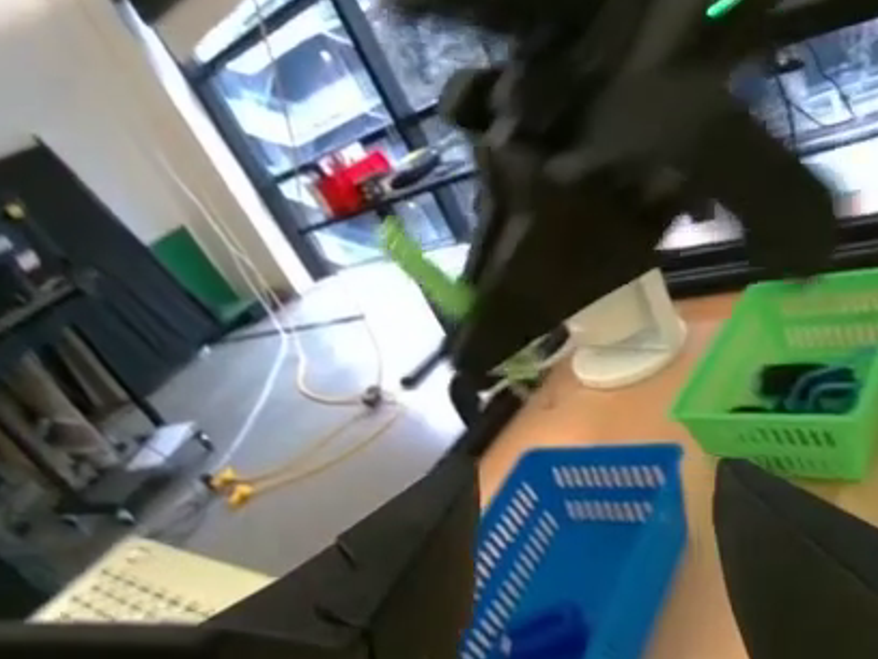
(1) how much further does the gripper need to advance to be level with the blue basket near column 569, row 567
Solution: about 259 millimeters
